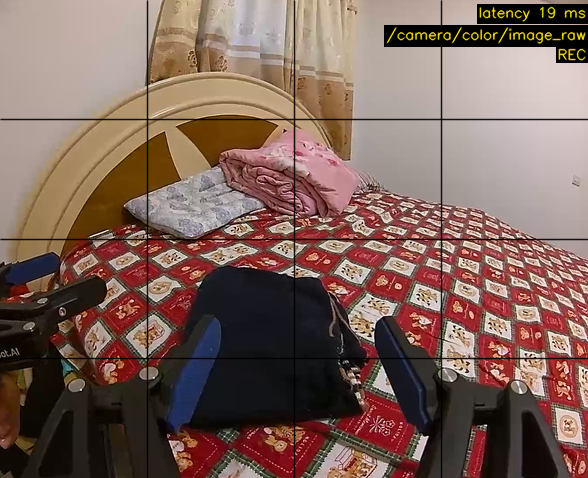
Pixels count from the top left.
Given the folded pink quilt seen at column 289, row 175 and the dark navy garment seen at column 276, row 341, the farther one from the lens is the folded pink quilt.
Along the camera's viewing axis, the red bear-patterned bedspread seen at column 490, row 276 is 63.4 centimetres out.
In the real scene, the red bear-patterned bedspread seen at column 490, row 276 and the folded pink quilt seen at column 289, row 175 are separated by 75.3 centimetres, point to point.
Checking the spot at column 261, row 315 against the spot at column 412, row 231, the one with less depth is the spot at column 261, row 315.
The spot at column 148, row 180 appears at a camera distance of 83.3 centimetres.
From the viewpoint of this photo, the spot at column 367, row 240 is 81.1 centimetres away.
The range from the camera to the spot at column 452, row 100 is 164.8 centimetres.
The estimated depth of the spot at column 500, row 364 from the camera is 34.3 centimetres.
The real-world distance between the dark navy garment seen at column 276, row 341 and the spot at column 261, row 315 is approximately 5.5 centimetres.
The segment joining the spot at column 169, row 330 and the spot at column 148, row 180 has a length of 63.6 centimetres.
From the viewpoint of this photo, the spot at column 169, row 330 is 40.2 centimetres away.
